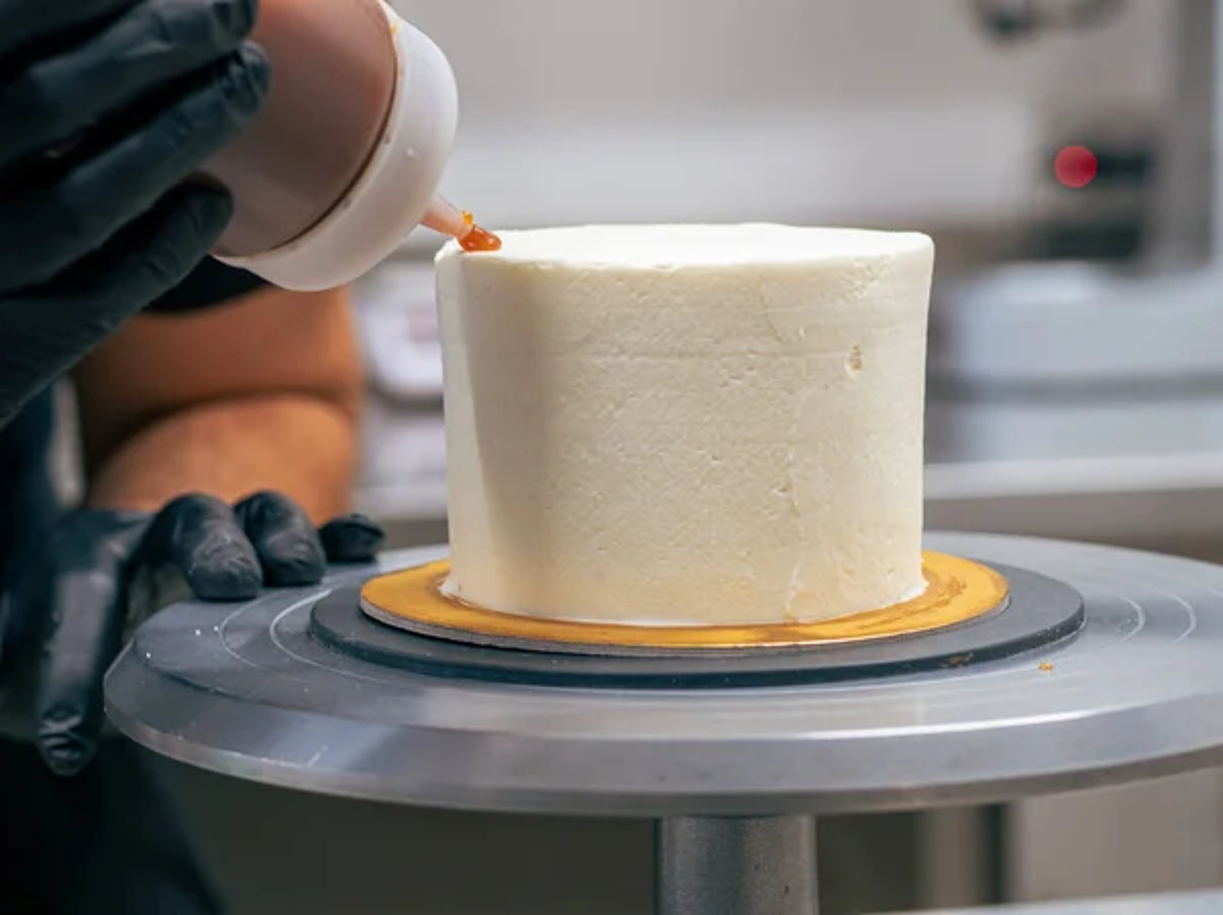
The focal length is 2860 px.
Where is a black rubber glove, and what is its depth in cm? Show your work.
Pixel: (127, 583)
Endpoints: (37, 665), (363, 518)
Span in the image = sqrt((363 - 37)^2 + (665 - 518)^2) = 358 px
Physical span ≈ 12.7 cm
Distance from the camera = focal length * physical span / span in the image = 2860 * 12.7 / 358 = 101.5 cm
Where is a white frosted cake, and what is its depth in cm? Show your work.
Pixel: (687, 420)
Endpoints: (447, 433), (920, 412)
Span in the image = sqrt((920 - 447)^2 + (433 - 412)^2) = 473 px
Physical span ≈ 15.0 cm
Distance from the camera = focal length * physical span / span in the image = 2860 * 15.0 / 473 = 90.7 cm
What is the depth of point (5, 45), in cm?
79.8
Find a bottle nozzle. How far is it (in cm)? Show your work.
Pixel: (459, 227)
Endpoints: (429, 208), (498, 249)
Span in the image = sqrt((498 - 429)^2 + (249 - 208)^2) = 80 px
Physical span ≈ 2.6 cm
Distance from the camera = focal length * physical span / span in the image = 2860 * 2.6 / 80 = 93.0 cm
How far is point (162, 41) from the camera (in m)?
0.797
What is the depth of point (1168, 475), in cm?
154.9
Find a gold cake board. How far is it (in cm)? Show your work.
Pixel: (588, 638)
Endpoints: (380, 620), (1003, 602)
Span in the image = sqrt((1003 - 380)^2 + (620 - 602)^2) = 623 px
Physical span ≈ 19.6 cm
Distance from the camera = focal length * physical span / span in the image = 2860 * 19.6 / 623 = 90.0 cm
